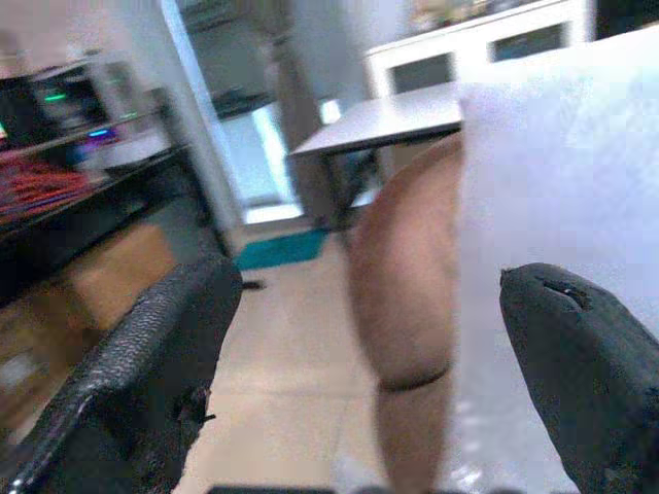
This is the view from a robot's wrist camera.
Question: From the camera, how far is point 526,341?
[A] 14.2cm
[B] 8.9cm
[C] 5.5cm
Answer: [B]

Question: In this picture, how far from the camera is point 626,402?
[A] 6.0cm
[B] 13.5cm
[C] 9.0cm
[D] 20.2cm
Answer: [A]

Question: For my depth test, please say which of point 395,336 and point 161,310 is the farther object.
[A] point 161,310
[B] point 395,336
Answer: [B]

Question: dist point 395,336 to point 392,314?
[A] 2.2cm
[B] 3.7cm
[C] 6.0cm
[D] 1.4cm
Answer: [B]

Question: Compute the depth of point 383,312 in camera coordinates.
[A] 68.2cm
[B] 32.6cm
[C] 15.6cm
Answer: [A]

Question: Distance, point 626,402 to point 383,312?
[A] 62.8cm
[B] 19.0cm
[C] 34.5cm
[D] 10.5cm
Answer: [A]

Question: How far back from the lens is point 534,273?
[A] 3.8cm
[B] 13.3cm
[C] 5.8cm
[D] 8.8cm
Answer: [D]

Question: Distance between point 526,341 and point 161,310 please
[A] 2.9cm
[B] 7.2cm
[C] 4.6cm
[D] 1.8cm
Answer: [B]

